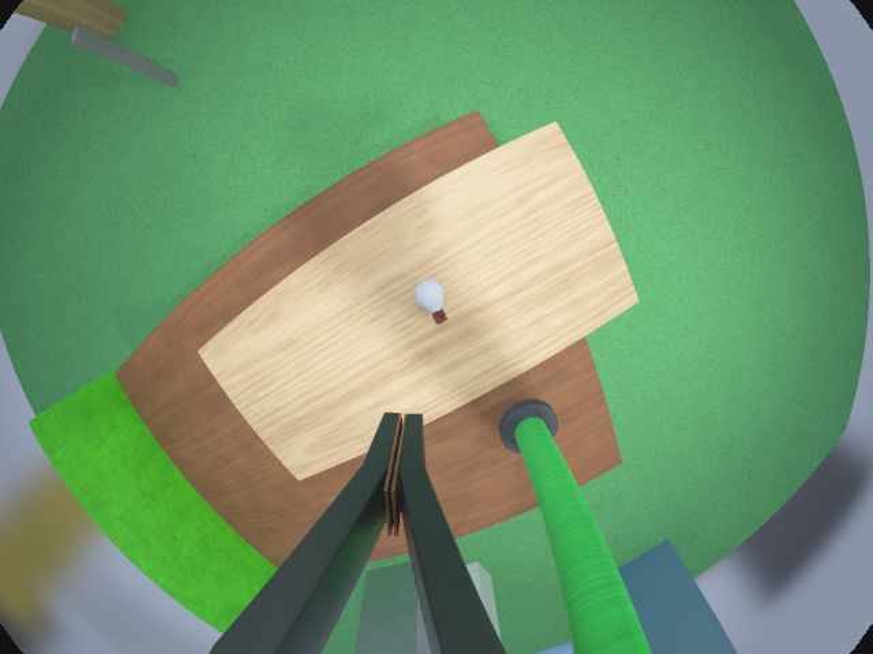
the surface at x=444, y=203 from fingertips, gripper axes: right: 2.0cm, then up: 11.0cm, then forward: 31.8cm
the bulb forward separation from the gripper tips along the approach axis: 28.3cm
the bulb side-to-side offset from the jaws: right: 0.5cm
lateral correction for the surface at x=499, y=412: right: 10.4cm
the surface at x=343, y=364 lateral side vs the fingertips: left
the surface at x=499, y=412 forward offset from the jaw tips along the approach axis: 32.1cm
